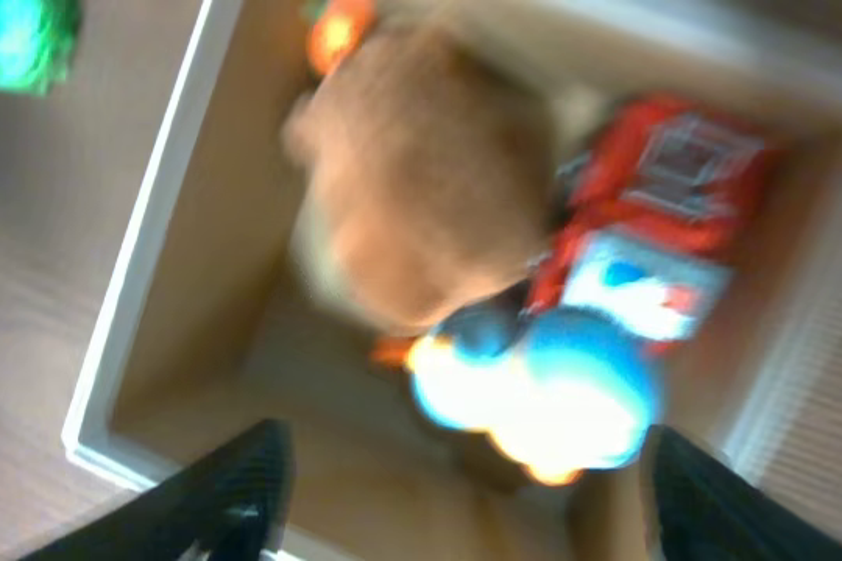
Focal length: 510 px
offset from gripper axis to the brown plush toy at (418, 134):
left: 1.4 centimeters, up: 4.5 centimeters
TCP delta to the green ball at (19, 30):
left: 20.8 centimeters, up: 7.9 centimeters, forward: 18.9 centimeters
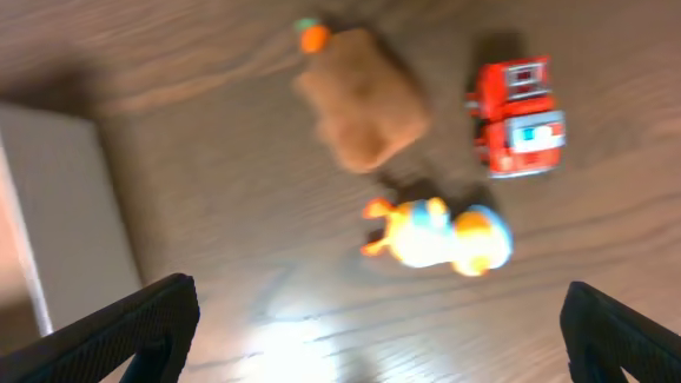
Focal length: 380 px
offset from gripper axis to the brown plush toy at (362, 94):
left: 1.0 centimeters, up: 0.2 centimeters
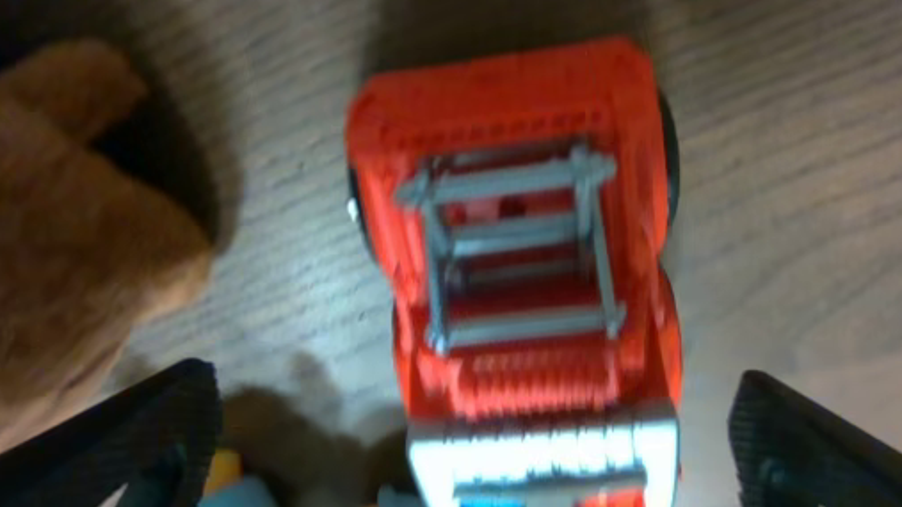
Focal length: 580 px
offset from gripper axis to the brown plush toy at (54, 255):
left: 7.5 centimeters, up: 1.9 centimeters
